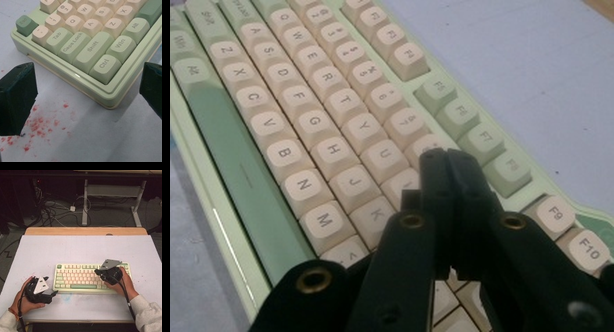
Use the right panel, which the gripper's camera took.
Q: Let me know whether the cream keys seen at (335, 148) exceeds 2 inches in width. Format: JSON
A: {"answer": false}
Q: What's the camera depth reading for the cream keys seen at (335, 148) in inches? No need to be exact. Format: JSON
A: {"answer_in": 5}
